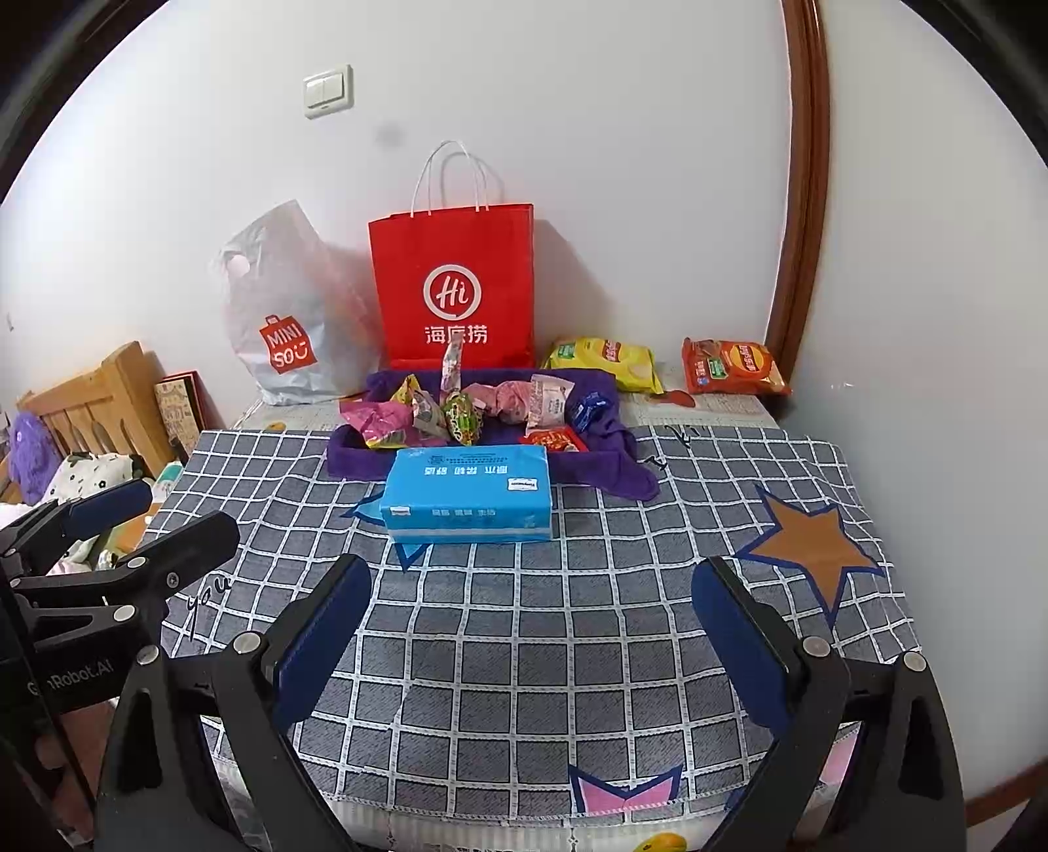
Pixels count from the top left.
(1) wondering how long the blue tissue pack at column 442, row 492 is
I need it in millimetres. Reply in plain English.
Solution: It's about 153 millimeters long.
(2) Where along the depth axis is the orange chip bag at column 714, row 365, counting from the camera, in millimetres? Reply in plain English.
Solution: Close to 615 millimeters.
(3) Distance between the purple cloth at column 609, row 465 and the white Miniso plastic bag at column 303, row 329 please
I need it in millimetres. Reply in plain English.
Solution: Somewhere around 473 millimeters.
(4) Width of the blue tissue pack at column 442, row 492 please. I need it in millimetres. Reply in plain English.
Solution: Something like 93 millimeters.
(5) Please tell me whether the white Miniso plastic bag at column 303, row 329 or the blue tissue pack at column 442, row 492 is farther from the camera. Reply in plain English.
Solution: The white Miniso plastic bag is more distant.
